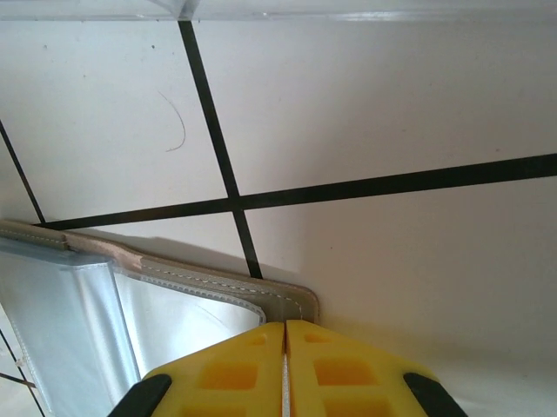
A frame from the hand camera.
the surface at x=107, y=195 or the surface at x=439, y=309 farther away: The surface at x=107, y=195.
the surface at x=266, y=244 or the surface at x=69, y=298 farther away: The surface at x=69, y=298.
the surface at x=290, y=170 or the surface at x=100, y=228 farther away: The surface at x=100, y=228.
the surface at x=107, y=195 ↔ the surface at x=439, y=309 distance: 10.6 cm.
depth reading for the surface at x=162, y=164: 10.0 cm.
line length the surface at x=266, y=244 to the surface at x=100, y=228: 6.9 cm.
the surface at x=162, y=164 → the surface at x=69, y=298 length: 7.2 cm.
